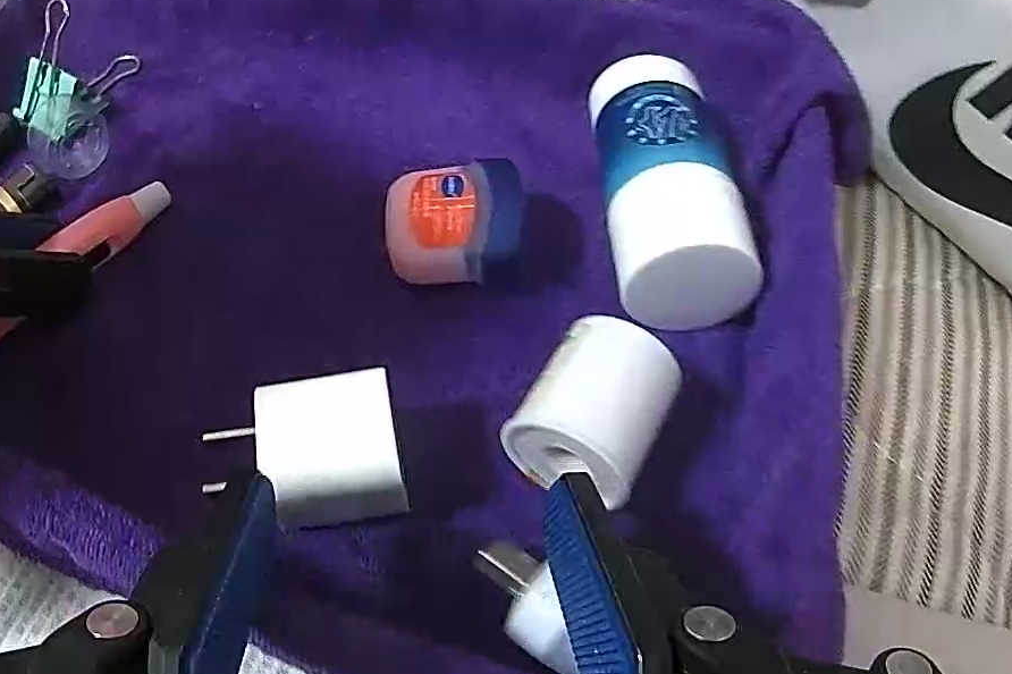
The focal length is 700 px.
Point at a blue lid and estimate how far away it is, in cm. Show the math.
Location: (505, 219)
Edges: (496, 159), (496, 285)
Size in the image = 285 - 159 = 126 px
True size ≈ 3.4 cm
Depth = focal length · true size / size in the image = 700 · 3.4 / 126 = 18.9 cm
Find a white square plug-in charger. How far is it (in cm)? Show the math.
Location: (330, 447)
Edges: (292, 383), (316, 525)
Size in the image = √((316 - 292)² + (525 - 383)²) = 144 px
True size ≈ 3.0 cm
Depth = focal length · true size / size in the image = 700 · 3.0 / 144 = 14.6 cm
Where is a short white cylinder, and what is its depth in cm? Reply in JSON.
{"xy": [597, 413], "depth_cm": 13.2}
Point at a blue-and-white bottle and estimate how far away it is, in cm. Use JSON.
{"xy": [671, 209], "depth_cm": 15.2}
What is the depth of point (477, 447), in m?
0.16
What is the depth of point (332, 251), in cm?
19.7
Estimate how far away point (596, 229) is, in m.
0.19
